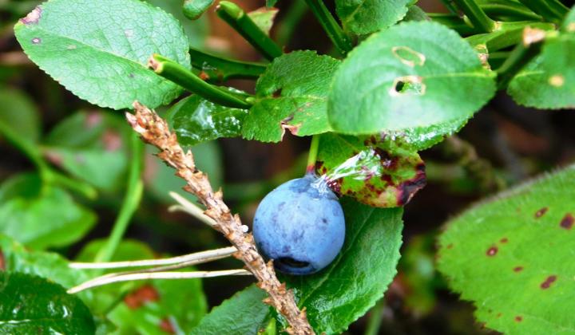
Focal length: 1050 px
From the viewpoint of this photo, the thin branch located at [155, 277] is 9 cm away.
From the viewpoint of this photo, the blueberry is 8 cm away.
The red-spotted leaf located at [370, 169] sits 8 cm from the camera.
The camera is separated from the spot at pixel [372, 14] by 8 cm.
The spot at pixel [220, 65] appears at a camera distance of 9 cm.
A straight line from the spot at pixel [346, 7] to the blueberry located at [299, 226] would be 2 cm long.
